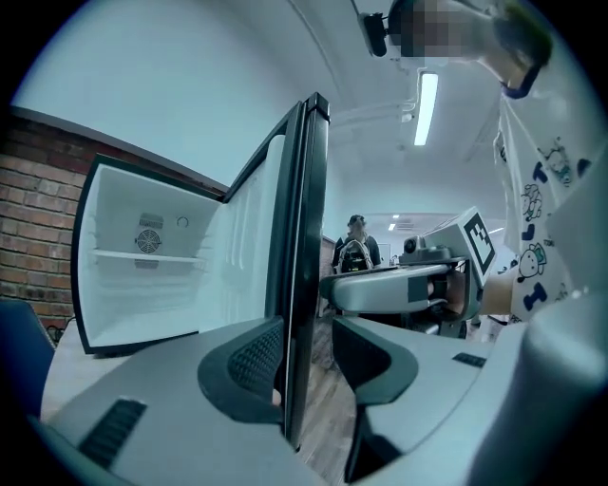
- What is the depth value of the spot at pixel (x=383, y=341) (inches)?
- 2.5 inches
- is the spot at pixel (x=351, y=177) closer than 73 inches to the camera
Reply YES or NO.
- NO
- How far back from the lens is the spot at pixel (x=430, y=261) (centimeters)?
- 12.0 centimeters
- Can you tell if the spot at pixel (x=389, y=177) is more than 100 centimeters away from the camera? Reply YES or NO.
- YES
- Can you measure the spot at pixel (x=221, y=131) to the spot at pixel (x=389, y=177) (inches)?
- 125.0 inches
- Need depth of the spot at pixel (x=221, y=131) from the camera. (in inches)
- 25.8 inches
